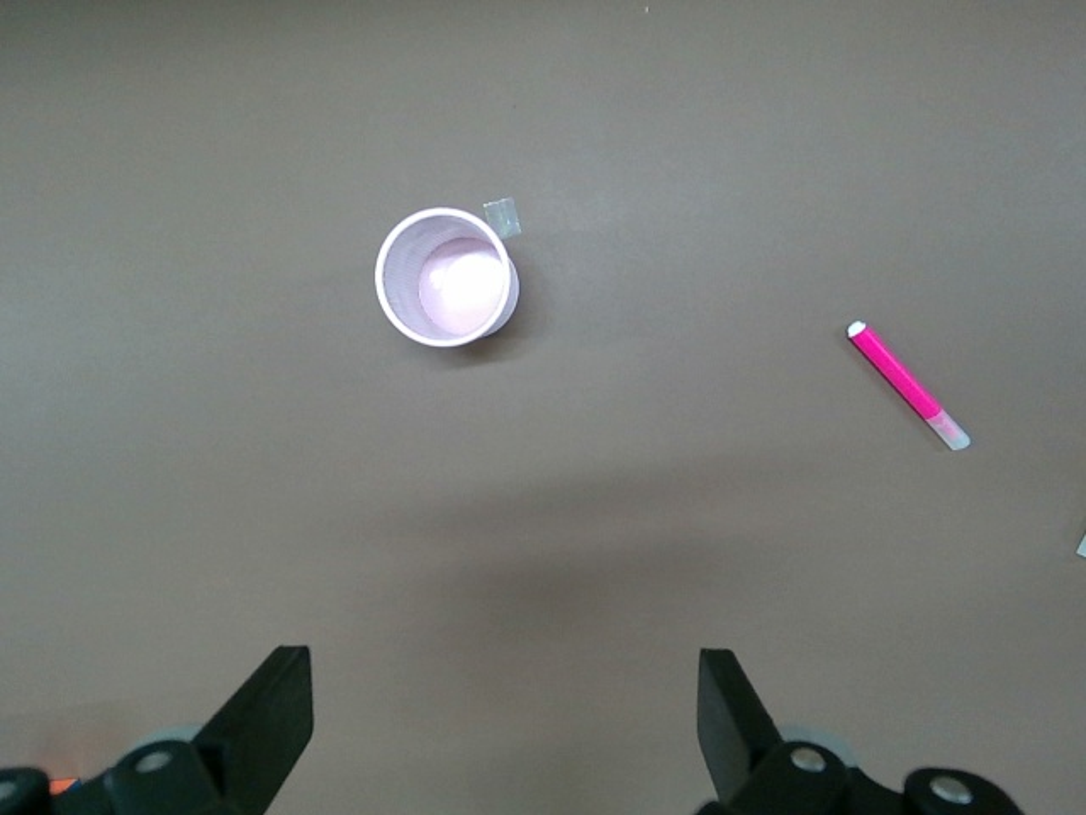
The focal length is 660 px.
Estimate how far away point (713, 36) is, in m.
0.497
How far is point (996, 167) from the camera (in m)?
0.499
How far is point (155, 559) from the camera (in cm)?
56.2
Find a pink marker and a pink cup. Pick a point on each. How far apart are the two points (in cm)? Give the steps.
Pink marker: at (908, 386), depth ~ 51.1 cm
Pink cup: at (447, 279), depth ~ 52.3 cm
Offset across the image ~ 37.2 cm
Depth offset = 52.3 - 51.1 = 1.2 cm
Straight-line distance = sqrt(offset across the image**2 + depth offset**2) = sqrt(37.2**2 + 1.2**2) = 37.2 cm
